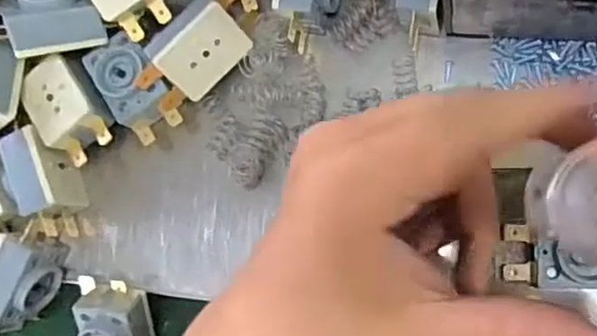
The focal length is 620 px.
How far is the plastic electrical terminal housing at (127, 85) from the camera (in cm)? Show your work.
Edge pixels: (90, 51), (154, 142)
Physical size ≈ 4.9 cm
Size in pixels = √((154 − 90)² + (142 − 51)²) = 111 px
Depth = focal length × physical size / size in pixels = 620 × 4.9 / 111 = 27.4 cm
